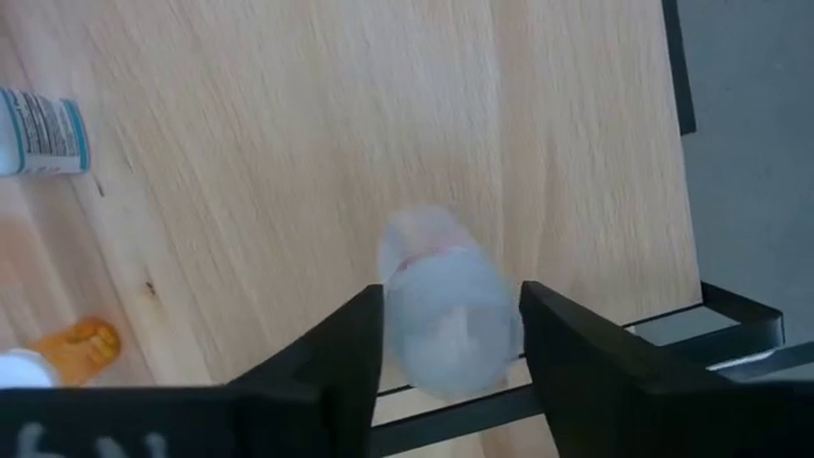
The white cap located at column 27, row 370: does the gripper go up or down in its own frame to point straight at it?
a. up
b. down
b.

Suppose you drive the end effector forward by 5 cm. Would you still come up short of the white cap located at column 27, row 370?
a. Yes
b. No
a.

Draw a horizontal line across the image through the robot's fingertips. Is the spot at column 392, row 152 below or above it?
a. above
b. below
a.

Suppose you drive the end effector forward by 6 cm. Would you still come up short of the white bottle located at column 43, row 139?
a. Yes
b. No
a.

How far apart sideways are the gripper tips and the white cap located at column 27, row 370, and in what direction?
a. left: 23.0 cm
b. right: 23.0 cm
a.

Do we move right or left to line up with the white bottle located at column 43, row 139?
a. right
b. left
b.

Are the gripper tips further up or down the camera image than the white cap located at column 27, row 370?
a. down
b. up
b.

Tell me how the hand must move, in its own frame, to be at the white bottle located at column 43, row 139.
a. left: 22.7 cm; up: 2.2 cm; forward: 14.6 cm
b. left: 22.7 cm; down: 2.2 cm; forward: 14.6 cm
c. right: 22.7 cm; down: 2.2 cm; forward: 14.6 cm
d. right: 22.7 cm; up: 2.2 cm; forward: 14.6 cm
a.

